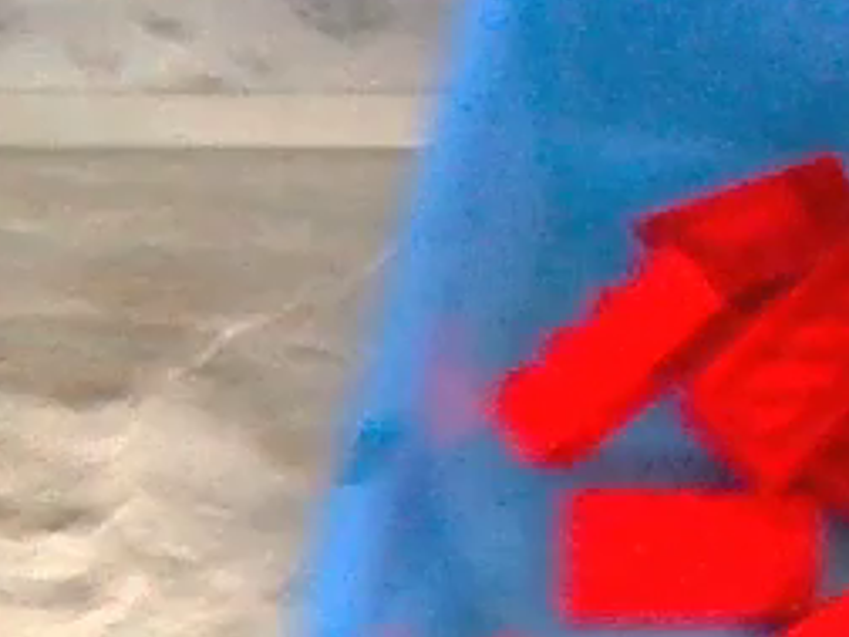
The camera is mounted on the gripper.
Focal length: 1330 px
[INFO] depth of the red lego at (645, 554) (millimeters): 329
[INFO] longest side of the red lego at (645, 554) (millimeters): 64
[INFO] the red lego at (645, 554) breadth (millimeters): 33
